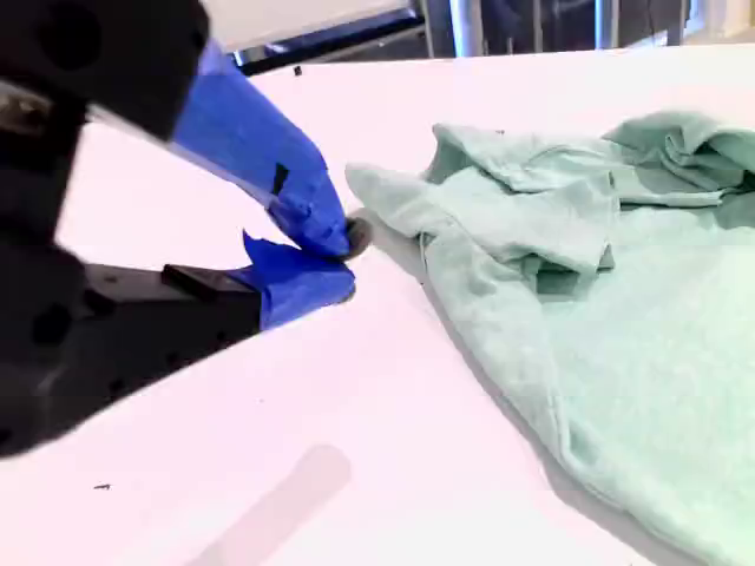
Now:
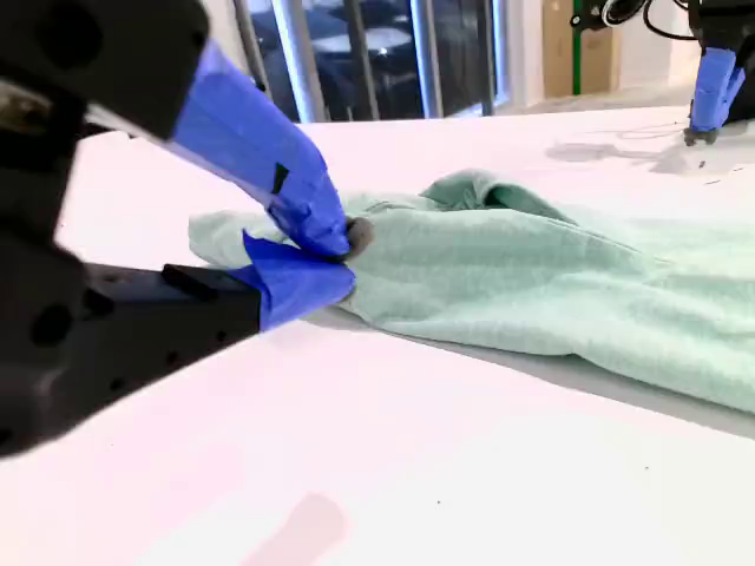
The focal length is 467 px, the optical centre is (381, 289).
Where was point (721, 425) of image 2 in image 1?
out of view
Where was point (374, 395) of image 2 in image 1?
[572, 384]
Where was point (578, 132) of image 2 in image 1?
out of view
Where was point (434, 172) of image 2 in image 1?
[631, 112]
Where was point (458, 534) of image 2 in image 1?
out of view
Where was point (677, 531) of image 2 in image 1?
out of view
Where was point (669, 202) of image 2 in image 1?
out of view
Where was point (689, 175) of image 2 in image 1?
out of view
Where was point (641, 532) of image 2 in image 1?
out of view
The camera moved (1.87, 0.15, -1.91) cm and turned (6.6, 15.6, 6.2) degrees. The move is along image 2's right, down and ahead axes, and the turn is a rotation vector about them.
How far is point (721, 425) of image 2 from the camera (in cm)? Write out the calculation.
In image 1: out of view, so can't triangulate
Estimated depth ~ 10.0 cm
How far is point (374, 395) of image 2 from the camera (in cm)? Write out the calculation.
In image 1: (572, 384)
Lens distortion: small
Corrected for the turn = (572, 384) rotated by (-6.6, -15.6, -6.2) degrees = (450, 419)
Shift in x = 450 - 374 = 76 px
Pixels from centre = 450 - 381 = 69 px
Depth = (focal length * move right - pixels from centre * move ahead) / shift = (467 * 1.87 - 69 * (-1.91)) / 76 = (873.29 - (-131.79)) / 76 = 1005.08 / 76 = 13.2 cm
